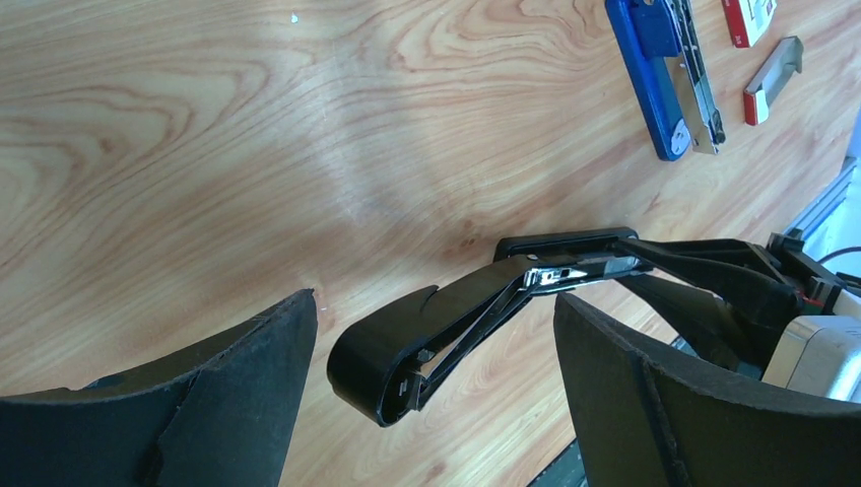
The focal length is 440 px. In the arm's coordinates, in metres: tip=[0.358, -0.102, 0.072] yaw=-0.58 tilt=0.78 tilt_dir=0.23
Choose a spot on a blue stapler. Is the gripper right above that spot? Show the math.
Blue stapler: at (653, 22)
Where the gripper would land: (428, 295)
Gap right in the picture ≈ 0.176 m
Gap up in the picture ≈ 0.103 m
Picture right, in the arm's axes = (cos(yaw), sin(yaw)) = (cos(-0.58), sin(-0.58)) = (0.836, -0.548)
Picture up, in the arm's axes = (-sin(yaw), cos(yaw)) = (0.548, 0.836)
Move = gap right × picture right + gap up × picture up = 0.176 × (0.836, -0.548) + 0.103 × (0.548, 0.836) = (0.204, -0.010) m
Goal = tip + move = (0.358, -0.102) + (0.204, -0.010) = (0.562, -0.112) m
Distance to move = √(0.204² + (-0.010)²) = 0.204 m
Lined up (within 0.02 m)? 0.204 ≥ 0.02, so no
